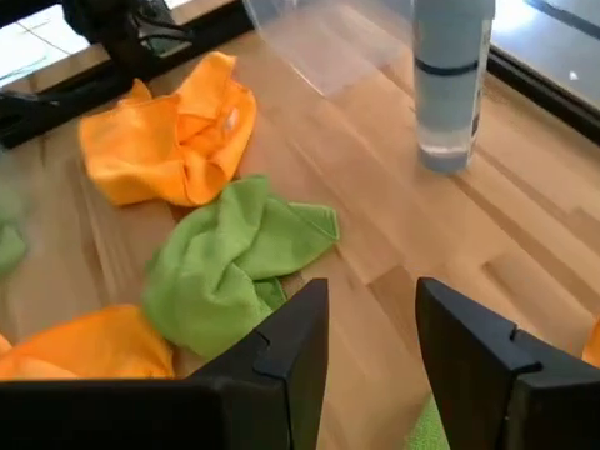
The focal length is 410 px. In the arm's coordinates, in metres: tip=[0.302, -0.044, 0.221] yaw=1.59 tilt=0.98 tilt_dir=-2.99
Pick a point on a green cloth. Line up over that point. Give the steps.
Green cloth: at (253, 236)
Going straight down, the gripper lands at: (414, 421)
Offset right in the image ≈ -0.138 m
Offset up in the image ≈ 0.167 m
Image right, in the arm's axes = (cos(yaw), sin(yaw)) = (cos(1.59), sin(1.59)) = (-0.019, 1.000)
Image up, in the arm's axes = (-sin(yaw), cos(yaw)) = (-1.000, -0.019)
Move = offset right × image right + offset up × image up = -0.138 × (-0.019, 1.000) + 0.167 × (-1.000, -0.019) = (-0.164, -0.141) m
Target = tip + move = (0.302, -0.044) + (-0.164, -0.141) = (0.138, -0.185) m
Length of the move = √((-0.164)² + (-0.141)²) = 0.216 m
Lined up to begin with (within 0.02 m)? 0.216 ≥ 0.02, so no
